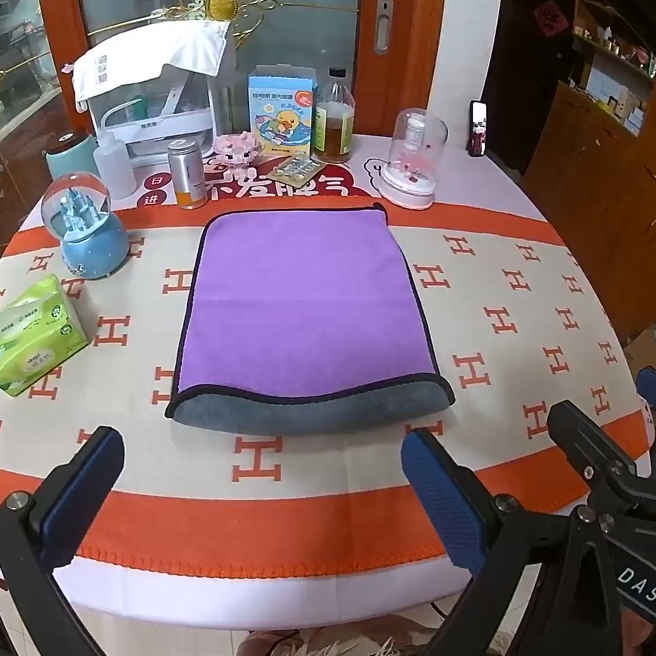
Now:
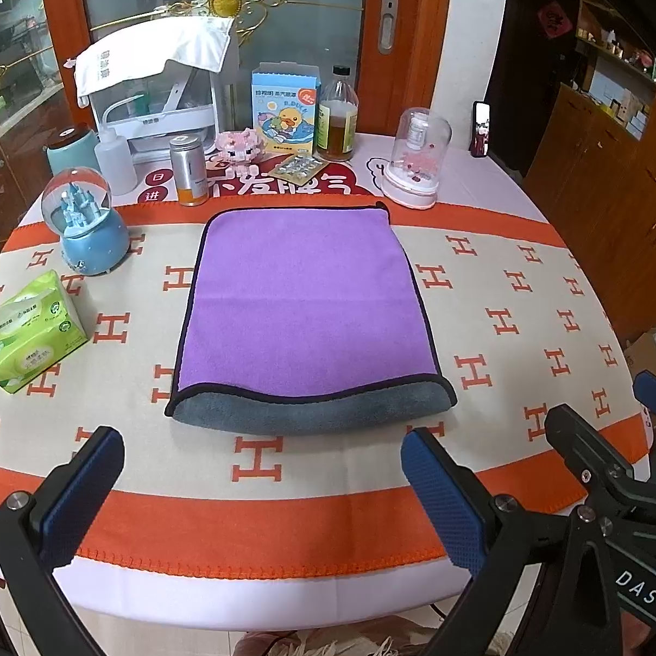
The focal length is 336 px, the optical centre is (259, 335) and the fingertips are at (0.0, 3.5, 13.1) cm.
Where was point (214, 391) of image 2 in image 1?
[213, 392]
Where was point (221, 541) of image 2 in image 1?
[221, 540]
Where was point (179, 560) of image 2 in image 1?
[180, 559]
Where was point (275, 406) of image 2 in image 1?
[274, 407]
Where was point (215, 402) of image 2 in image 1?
[214, 403]
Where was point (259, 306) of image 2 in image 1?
[258, 307]
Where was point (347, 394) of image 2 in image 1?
[346, 394]
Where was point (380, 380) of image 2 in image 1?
[379, 380]
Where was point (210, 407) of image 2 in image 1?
[209, 408]
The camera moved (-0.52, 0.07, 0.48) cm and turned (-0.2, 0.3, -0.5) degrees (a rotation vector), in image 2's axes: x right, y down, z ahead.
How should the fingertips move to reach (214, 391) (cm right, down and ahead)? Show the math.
In image 1: (213, 392)
Lens distortion: small
Corrected for the turn = (213, 392) rotated by (0.2, -0.3, 0.5) degrees = (211, 390)
Shift in x = 211 − 214 = -3 px, too small to triangulate
Estimated depth ≈ 30.2 cm
Right of the camera = (x − centre x) × depth ÷ focal length = (214 − 259) × 30.2 ÷ 336 = -4.0 cm
Down from the camera = (y − centre y) × depth ÷ focal length = (391 − 335) × 30.2 ÷ 336 = 5.0 cm
From the fingertips = (right, down, depth) − fingertips = (-4.0, 5.0, 30.2) − (0.0, 3.5, 13.1) = (-4.0, 1.5, 17.1) cm
Between the fingers? no
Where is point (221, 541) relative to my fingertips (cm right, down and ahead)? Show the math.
In image 1: (221, 540)
Lens distortion: too large to triangulate
Estimated depth ≈ 25.9 cm
Right of the camera ≈ -3.4 cm
Down from the camera ≈ 18.4 cm
From the fingertips = (right, down, depth) − fingertips = (-3.4, 18.4, 25.9) − (0.0, 3.5, 13.1) = (-3.4, 14.9, 12.8) cm
Between the fingers? no
